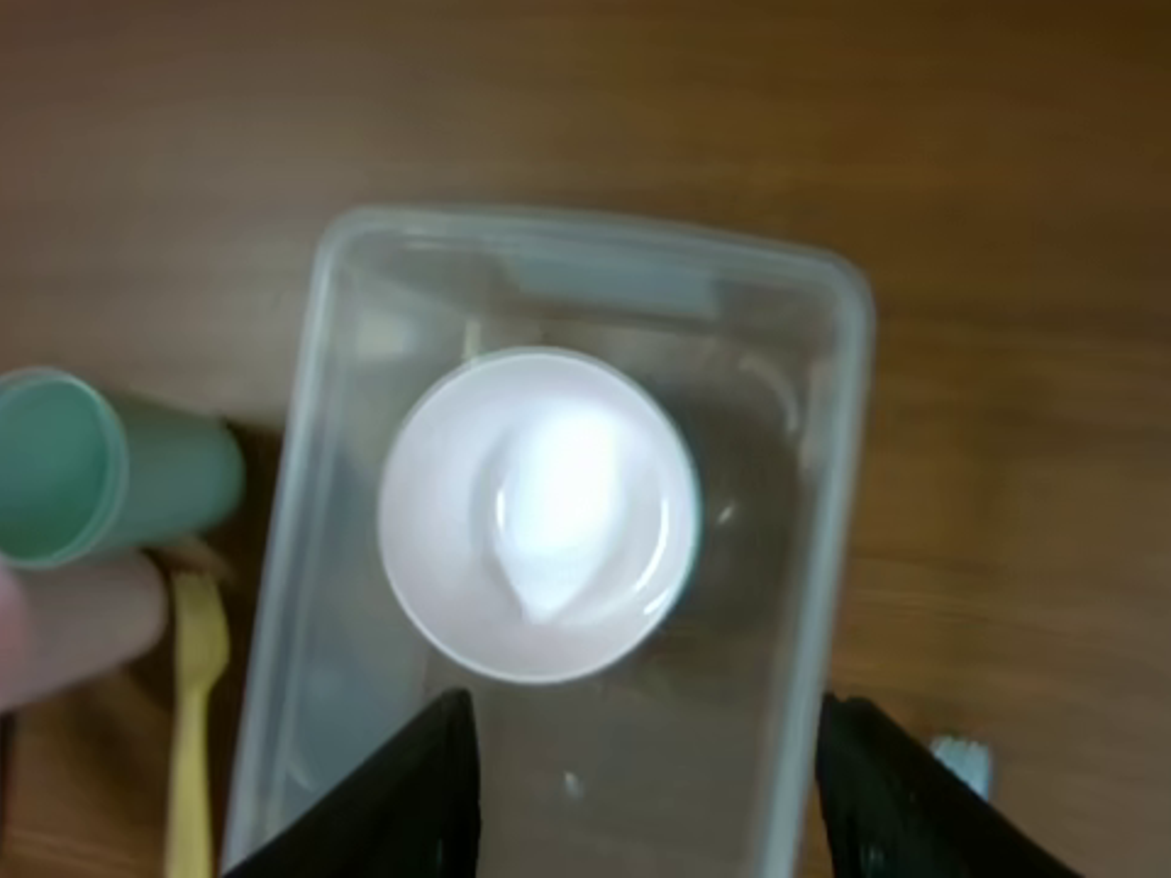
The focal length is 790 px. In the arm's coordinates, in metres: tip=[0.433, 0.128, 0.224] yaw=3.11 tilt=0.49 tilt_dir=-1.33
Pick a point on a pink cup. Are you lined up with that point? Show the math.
Pink cup: pixel (6, 632)
Spot straight below the gripper: (755, 544)
Gap right in the picture ≈ -0.286 m
Gap up in the picture ≈ -0.033 m
Picture right, in the arm's axes = (cos(yaw), sin(yaw)) = (cos(3.11), sin(3.11)) = (-1.000, 0.032)
Picture up, in the arm's axes = (-sin(yaw), cos(yaw)) = (-0.032, -1.000)
Move = gap right · picture right + gap up · picture up = -0.286 · (-1.000, 0.032) + (-0.033) · (-0.032, -1.000) = (0.287, 0.024) m
Target = tip + move = (0.433, 0.128) + (0.287, 0.024) = (0.720, 0.152) m
Distance to move = √(0.287² + 0.024²) = 0.288 m
Lined up (within 0.02 m)? 0.288 ≥ 0.02, so no
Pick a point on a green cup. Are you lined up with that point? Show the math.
Green cup: pixel (130, 476)
Spot straight below the gripper: (755, 544)
Gap right in the picture ≈ -0.229 m
Gap up in the picture ≈ 0.028 m
Picture right, in the arm's axes = (cos(yaw), sin(yaw)) = (cos(3.11), sin(3.11)) = (-1.000, 0.032)
Picture up, in the arm's axes = (-sin(yaw), cos(yaw)) = (-0.032, -1.000)
Move = gap right · picture right + gap up · picture up = -0.229 · (-1.000, 0.032) + 0.028 · (-0.032, -1.000) = (0.228, -0.035) m
Target = tip + move = (0.433, 0.128) + (0.228, -0.035) = (0.661, 0.093) m
Distance to move = √(0.228² + (-0.035)²) = 0.231 m
Lined up (within 0.02 m)? 0.231 ≥ 0.02, so no
